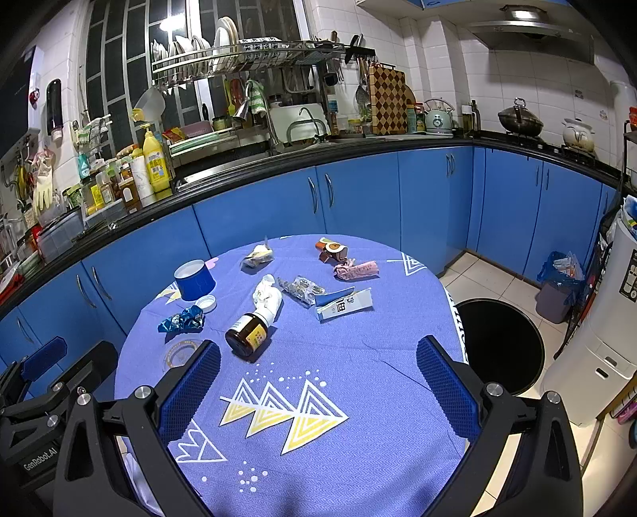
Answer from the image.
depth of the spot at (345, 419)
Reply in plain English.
It's about 21.6 centimeters away.
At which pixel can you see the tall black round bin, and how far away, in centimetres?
(502, 346), 40.0 centimeters
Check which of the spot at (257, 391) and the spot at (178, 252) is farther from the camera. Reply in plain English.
The spot at (178, 252), by depth.
